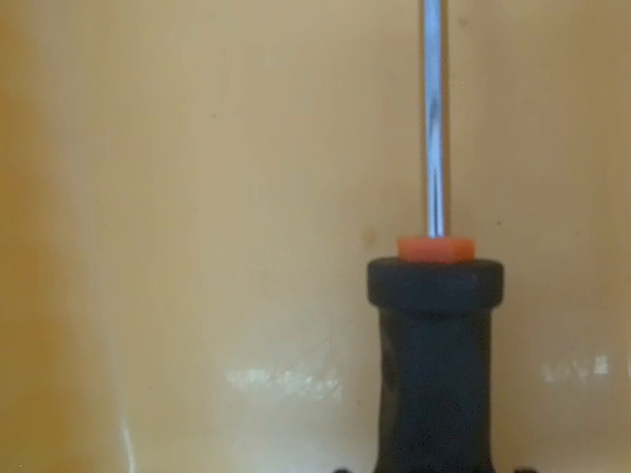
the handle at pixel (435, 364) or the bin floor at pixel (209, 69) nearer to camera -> The handle
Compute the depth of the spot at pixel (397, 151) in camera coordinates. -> 0.110 m
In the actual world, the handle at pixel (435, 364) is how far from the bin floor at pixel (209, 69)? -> 0.082 m
